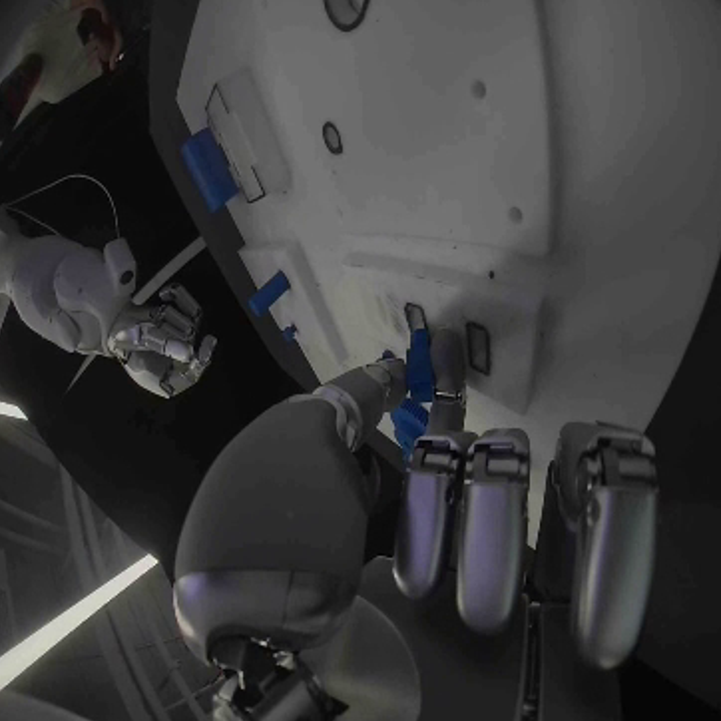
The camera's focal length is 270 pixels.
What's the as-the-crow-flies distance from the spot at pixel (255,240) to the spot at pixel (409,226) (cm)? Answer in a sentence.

The straight-line distance between the spot at pixel (255,240) and the spot at pixel (409,226) is 23 cm.

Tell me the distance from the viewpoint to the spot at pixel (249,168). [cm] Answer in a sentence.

The distance from the camera to the spot at pixel (249,168) is 15 cm.

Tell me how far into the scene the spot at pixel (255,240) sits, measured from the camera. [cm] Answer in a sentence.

The distance from the camera to the spot at pixel (255,240) is 28 cm.

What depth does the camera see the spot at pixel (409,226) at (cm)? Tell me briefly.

The depth of the spot at pixel (409,226) is 11 cm.

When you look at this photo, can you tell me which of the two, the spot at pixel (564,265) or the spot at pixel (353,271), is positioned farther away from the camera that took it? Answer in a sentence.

Comparing the spot at pixel (564,265) with the spot at pixel (353,271), the object at greater depth is the spot at pixel (353,271).

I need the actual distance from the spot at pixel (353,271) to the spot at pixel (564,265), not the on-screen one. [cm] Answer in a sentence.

From the spot at pixel (353,271) to the spot at pixel (564,265) it is 11 cm.

